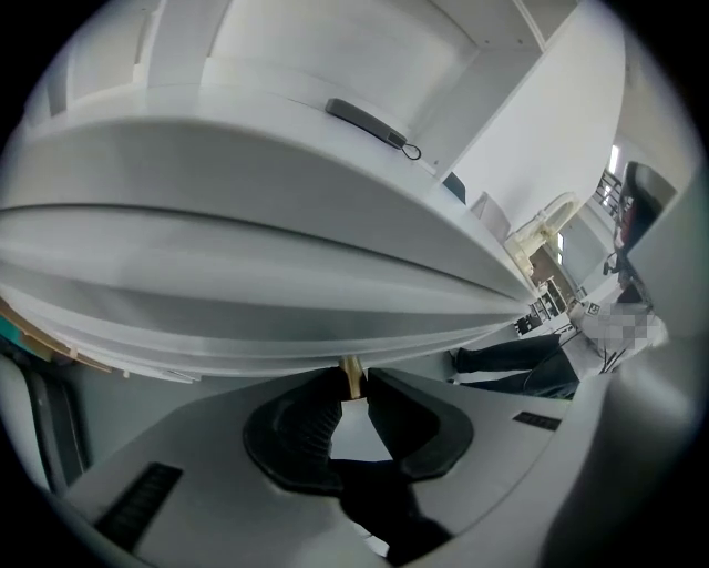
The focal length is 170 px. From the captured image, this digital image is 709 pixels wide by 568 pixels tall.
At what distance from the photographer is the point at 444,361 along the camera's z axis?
1089 mm

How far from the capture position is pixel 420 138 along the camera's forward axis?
1.483 ft

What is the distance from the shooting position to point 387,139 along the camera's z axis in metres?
0.256

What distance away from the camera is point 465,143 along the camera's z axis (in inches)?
12.18

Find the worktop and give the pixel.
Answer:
[277, 155]

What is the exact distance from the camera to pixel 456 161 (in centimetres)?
34.5

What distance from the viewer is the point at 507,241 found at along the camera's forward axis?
105.7 cm

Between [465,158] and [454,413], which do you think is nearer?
[454,413]

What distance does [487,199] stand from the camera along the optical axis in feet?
2.336

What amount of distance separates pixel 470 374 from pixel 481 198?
1.263 m

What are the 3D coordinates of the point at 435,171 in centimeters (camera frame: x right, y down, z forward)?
(23.2, -31.9, 39.9)

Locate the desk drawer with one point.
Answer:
[249, 264]

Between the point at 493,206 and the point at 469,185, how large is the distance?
26.1 centimetres

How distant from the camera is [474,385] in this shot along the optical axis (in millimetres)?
877

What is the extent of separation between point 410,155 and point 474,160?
1.700ft

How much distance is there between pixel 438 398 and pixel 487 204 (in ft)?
3.570

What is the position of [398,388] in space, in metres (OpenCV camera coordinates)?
(0.021, 0.052, 0.072)

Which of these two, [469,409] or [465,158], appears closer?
[469,409]
